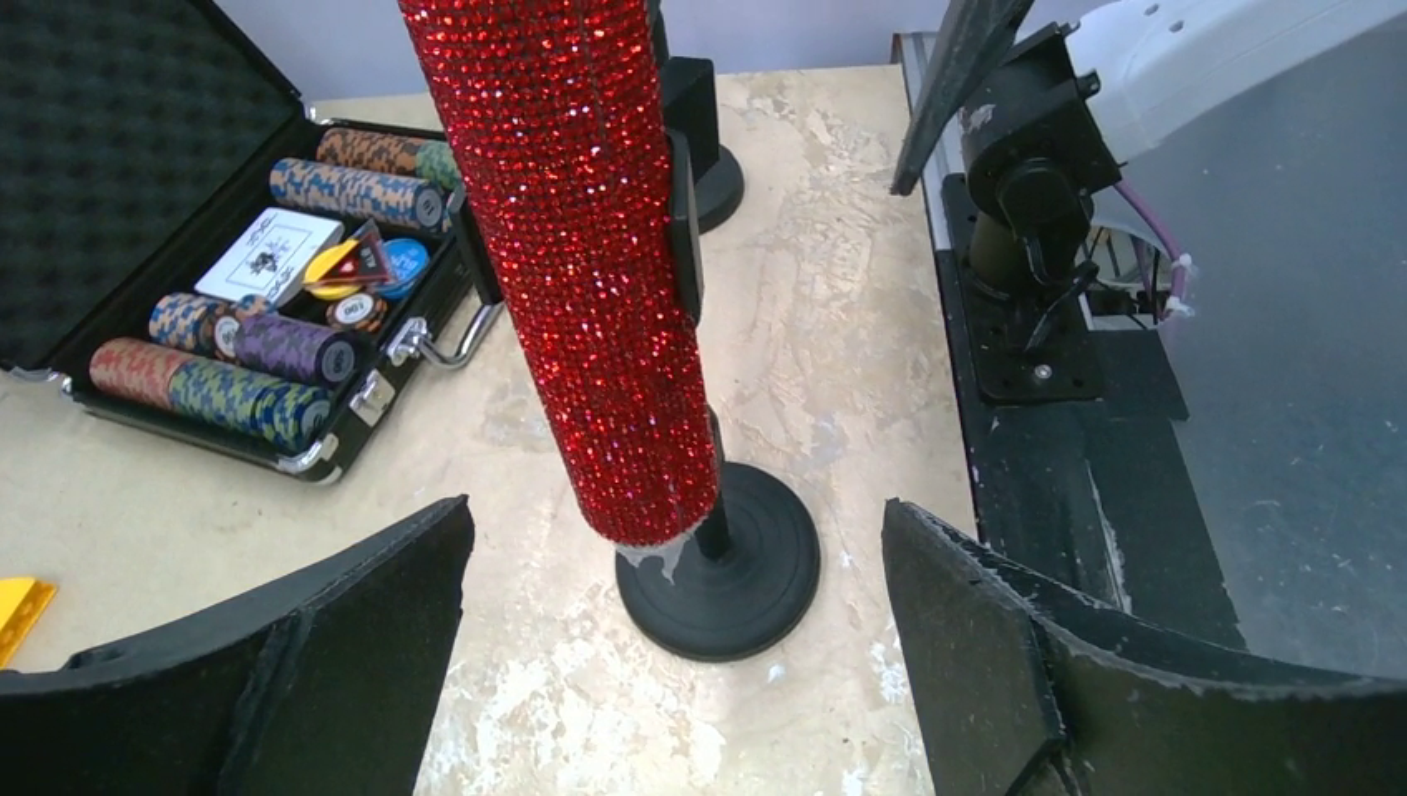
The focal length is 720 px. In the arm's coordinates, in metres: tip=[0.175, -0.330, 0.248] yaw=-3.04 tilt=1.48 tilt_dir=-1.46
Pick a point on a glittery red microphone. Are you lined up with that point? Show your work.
Glittery red microphone: pixel (540, 65)
Spot straight below the gripper: (762, 747)
Error right in the image ~ -0.008 m
Error up in the image ~ 0.036 m
Image right, in the arm's axes = (cos(yaw), sin(yaw)) = (cos(-3.04), sin(-3.04)) = (-0.995, -0.101)
Image up, in the arm's axes = (-sin(yaw), cos(yaw)) = (0.101, -0.995)
Move = error right * image right + error up * image up = -0.008 * (-0.995, -0.101) + 0.036 * (0.101, -0.995) = (0.012, -0.035) m
Goal = tip + move = (0.175, -0.330) + (0.012, -0.035) = (0.187, -0.365) m
Length of the move = sqrt(0.012**2 + (-0.035)**2) = 0.037 m
Lined up (within 0.02 m)? 0.037 >= 0.02, so no
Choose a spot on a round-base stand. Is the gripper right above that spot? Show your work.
Round-base stand: pixel (735, 601)
Spot straight below the gripper: (762, 747)
Error right in the image ~ -0.009 m
Error up in the image ~ 0.065 m
Image right, in the arm's axes = (cos(yaw), sin(yaw)) = (cos(-3.04), sin(-3.04)) = (-0.995, -0.101)
Image up, in the arm's axes = (-sin(yaw), cos(yaw)) = (0.101, -0.995)
Move = error right * image right + error up * image up = -0.009 * (-0.995, -0.101) + 0.065 * (0.101, -0.995) = (0.016, -0.064) m
Goal = tip + move = (0.175, -0.330) + (0.016, -0.064) = (0.191, -0.394) m
Length of the move = sqrt(0.016**2 + (-0.064)**2) = 0.066 m
Lined up (within 0.02 m)? 0.066 >= 0.02, so no
